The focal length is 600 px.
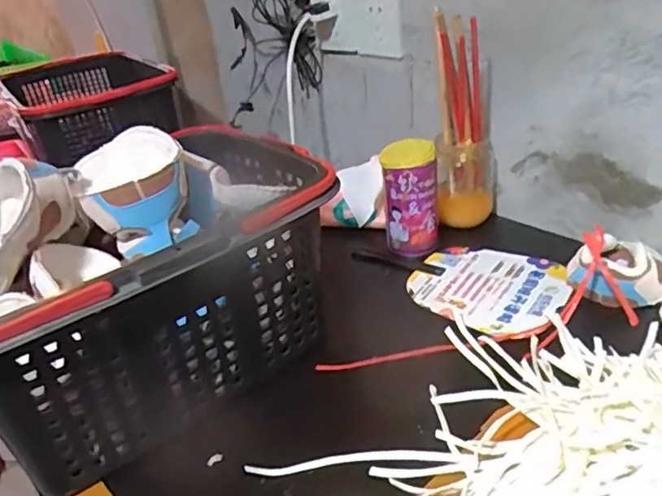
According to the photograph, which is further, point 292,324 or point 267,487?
point 292,324

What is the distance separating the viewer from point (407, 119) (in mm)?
873

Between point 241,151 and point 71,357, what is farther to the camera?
point 241,151

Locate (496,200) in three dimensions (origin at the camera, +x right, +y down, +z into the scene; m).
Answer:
(0.222, -0.064, 0.798)

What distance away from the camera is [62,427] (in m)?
0.449

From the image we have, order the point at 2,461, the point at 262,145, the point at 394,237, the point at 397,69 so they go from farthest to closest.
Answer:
the point at 2,461 > the point at 397,69 > the point at 394,237 > the point at 262,145

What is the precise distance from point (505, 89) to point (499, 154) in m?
0.082

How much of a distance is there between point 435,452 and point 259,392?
0.565ft

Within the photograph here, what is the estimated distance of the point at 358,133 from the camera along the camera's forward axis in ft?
3.226

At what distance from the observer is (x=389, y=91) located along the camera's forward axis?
0.897 metres

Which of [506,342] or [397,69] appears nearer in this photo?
[506,342]

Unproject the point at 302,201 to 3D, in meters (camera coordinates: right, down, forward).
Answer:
(-0.024, -0.039, 0.501)

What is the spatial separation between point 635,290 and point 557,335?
9.6 cm

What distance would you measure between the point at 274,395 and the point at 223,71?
0.809 metres

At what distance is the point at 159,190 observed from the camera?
51.2cm

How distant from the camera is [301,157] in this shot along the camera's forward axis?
1.982 ft

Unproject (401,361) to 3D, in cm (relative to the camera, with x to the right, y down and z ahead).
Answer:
(6.8, 10.9, 57.3)

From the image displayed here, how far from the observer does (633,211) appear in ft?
2.194

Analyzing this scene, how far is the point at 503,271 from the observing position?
68.6 cm

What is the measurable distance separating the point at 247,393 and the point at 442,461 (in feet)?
0.621

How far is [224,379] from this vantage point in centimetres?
53.2

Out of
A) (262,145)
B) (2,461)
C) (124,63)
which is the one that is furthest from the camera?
(2,461)

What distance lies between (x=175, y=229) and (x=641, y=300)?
1.488 feet
